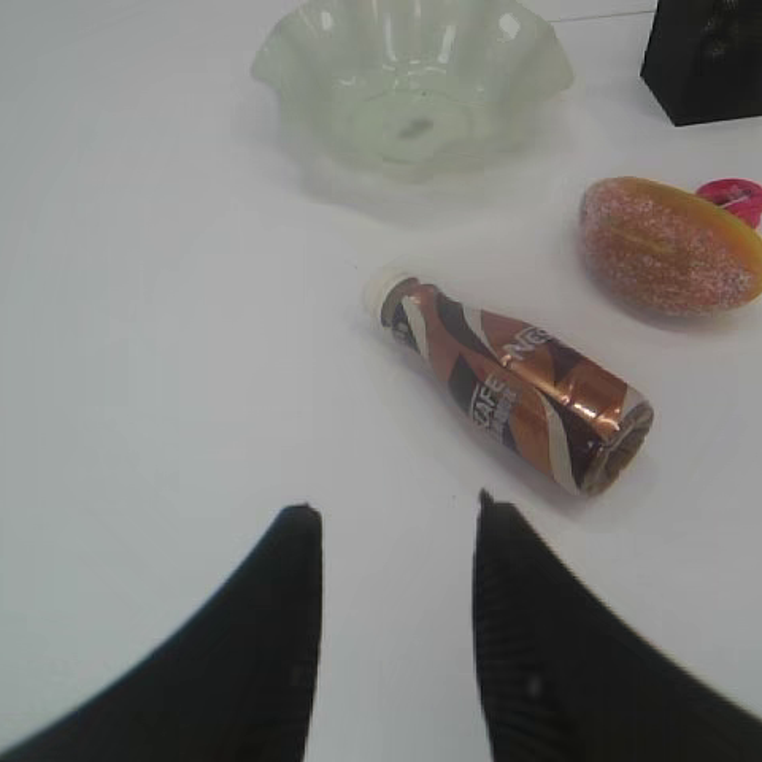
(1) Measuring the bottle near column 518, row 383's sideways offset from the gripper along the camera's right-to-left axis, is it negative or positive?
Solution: Negative
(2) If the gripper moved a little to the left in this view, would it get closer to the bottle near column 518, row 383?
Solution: No
